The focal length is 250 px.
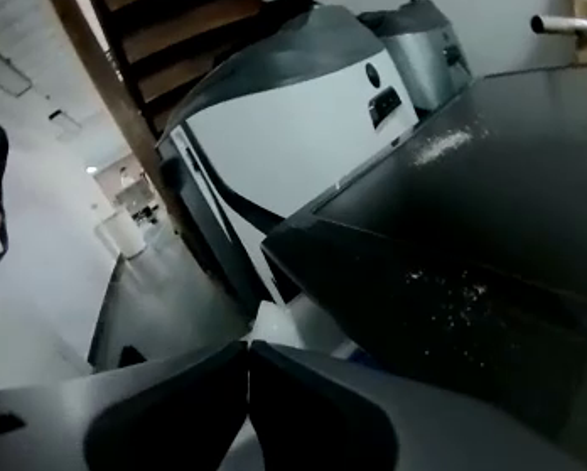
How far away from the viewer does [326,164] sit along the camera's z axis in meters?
0.423

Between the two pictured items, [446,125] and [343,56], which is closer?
[446,125]

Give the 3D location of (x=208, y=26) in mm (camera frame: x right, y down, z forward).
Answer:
(-398, -1064, 1003)

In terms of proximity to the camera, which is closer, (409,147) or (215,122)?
(409,147)

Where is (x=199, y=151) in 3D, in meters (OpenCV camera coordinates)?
(-0.199, -0.182, 0.503)

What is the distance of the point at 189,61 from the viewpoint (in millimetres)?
1181

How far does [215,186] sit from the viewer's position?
54.9 cm

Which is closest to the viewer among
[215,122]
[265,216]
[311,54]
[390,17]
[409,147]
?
[409,147]

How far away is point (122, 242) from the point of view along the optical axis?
3329 mm

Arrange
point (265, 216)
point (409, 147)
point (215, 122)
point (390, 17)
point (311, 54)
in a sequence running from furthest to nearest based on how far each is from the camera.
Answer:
point (390, 17)
point (265, 216)
point (215, 122)
point (311, 54)
point (409, 147)

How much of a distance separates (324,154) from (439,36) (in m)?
0.819

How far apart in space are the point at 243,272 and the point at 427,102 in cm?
85.8

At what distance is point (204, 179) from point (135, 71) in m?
0.979

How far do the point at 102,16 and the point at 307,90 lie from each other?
97.8cm

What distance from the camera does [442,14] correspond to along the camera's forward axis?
29.75 inches

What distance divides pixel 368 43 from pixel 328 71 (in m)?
0.183

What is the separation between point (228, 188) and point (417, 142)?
0.373 metres

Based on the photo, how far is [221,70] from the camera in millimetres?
398

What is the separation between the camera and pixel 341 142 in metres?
0.419

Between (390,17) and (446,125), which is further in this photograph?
(390,17)

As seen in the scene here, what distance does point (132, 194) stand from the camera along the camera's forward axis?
160.39 inches

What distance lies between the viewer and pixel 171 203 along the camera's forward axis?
131.7 cm

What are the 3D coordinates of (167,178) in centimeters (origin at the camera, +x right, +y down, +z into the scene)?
(-36.5, -16.8, 67.3)
